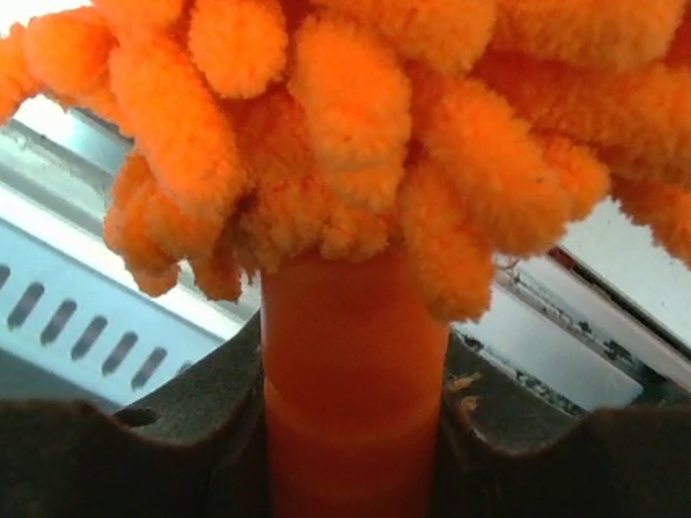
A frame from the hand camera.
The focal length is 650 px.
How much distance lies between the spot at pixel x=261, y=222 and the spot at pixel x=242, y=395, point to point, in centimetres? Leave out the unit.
3.0
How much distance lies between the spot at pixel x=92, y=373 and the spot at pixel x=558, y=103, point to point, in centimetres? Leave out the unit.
19.9
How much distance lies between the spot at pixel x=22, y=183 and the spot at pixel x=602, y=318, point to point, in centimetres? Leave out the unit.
20.6
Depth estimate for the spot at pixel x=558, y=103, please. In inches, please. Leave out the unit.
2.4
